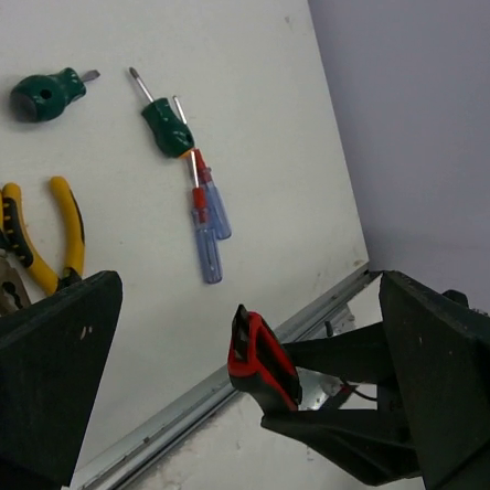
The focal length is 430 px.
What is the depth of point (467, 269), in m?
0.772
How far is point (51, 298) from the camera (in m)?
0.113
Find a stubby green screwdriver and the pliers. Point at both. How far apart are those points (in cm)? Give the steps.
Stubby green screwdriver: at (172, 136), depth ≈ 41.8 cm
Pliers: at (1, 285), depth ≈ 28.6 cm
Difference across the image ≈ 15.5 cm
Depth difference = 41.8 - 28.6 = 13.2 cm
Straight-line distance = √(difference across the image² + depth difference²) = √(15.5² + 13.2²) = 20.4 cm
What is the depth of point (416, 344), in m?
0.114
